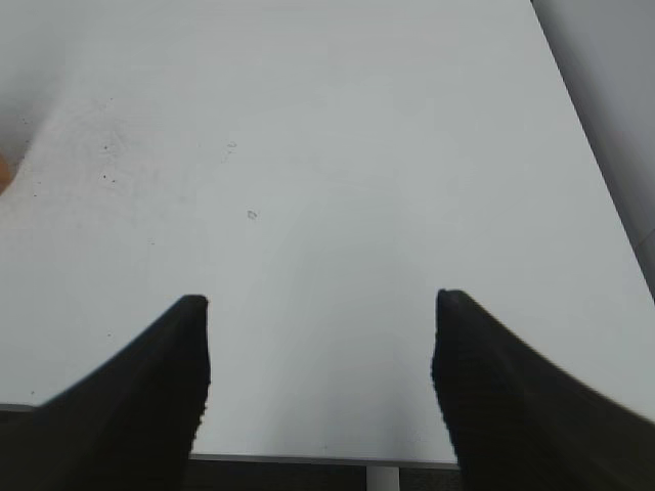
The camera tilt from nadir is 35°.
